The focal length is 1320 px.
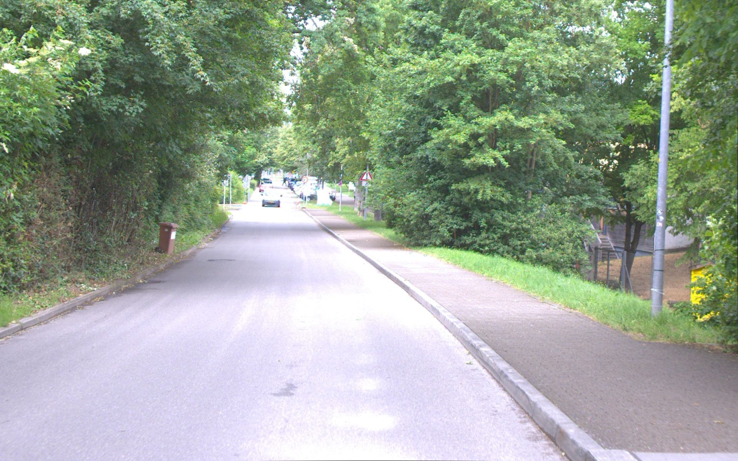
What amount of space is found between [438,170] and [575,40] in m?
6.84

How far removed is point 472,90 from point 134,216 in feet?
50.4

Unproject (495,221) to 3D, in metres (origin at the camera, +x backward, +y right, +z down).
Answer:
(-44.05, 4.31, -0.13)

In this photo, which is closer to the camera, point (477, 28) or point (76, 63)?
point (76, 63)

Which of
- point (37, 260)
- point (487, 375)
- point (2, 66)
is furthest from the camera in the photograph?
point (37, 260)

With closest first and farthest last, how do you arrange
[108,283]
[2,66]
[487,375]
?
[487,375] → [2,66] → [108,283]

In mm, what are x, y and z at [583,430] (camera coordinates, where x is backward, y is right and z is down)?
(-8747, 1443, 1347)

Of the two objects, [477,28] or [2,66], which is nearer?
[2,66]

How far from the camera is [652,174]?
1772 inches

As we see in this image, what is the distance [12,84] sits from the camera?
18180mm

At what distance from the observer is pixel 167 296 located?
24.3m

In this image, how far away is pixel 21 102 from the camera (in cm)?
1823

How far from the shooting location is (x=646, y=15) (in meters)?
54.0

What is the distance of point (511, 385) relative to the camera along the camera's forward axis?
11.6 meters

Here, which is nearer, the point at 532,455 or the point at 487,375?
the point at 532,455

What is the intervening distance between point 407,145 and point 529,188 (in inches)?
248

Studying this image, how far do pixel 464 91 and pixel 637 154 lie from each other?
1029 cm

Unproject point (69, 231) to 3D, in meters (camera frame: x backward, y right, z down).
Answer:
(-22.43, -5.06, 0.10)

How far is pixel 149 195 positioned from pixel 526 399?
2314cm

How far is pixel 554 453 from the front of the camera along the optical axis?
28.5ft

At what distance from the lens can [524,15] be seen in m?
42.7

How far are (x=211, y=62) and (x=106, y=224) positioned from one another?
5538mm

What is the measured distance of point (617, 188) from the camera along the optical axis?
53.9 metres
